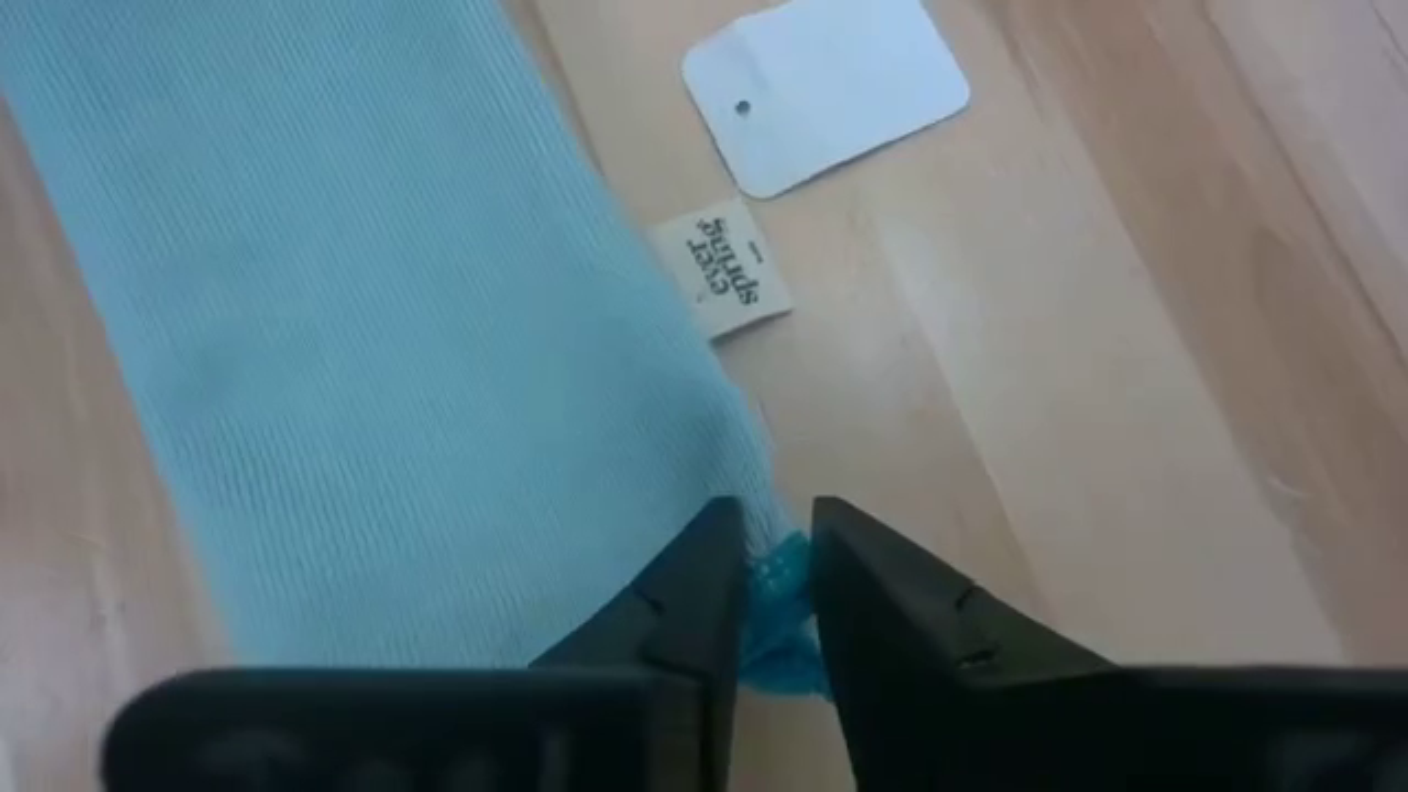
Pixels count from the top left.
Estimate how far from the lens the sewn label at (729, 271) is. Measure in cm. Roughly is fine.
In camera coordinates, the sewn label at (729, 271) has a depth of 13 centimeters.
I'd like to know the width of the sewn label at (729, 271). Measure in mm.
To grasp the sewn label at (729, 271), the gripper must open about 17 millimeters.
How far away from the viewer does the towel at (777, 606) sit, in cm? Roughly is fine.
The camera is separated from the towel at (777, 606) by 11 centimeters.
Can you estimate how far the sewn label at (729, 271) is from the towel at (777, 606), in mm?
The segment joining the towel at (777, 606) and the sewn label at (729, 271) has a length of 61 millimeters.
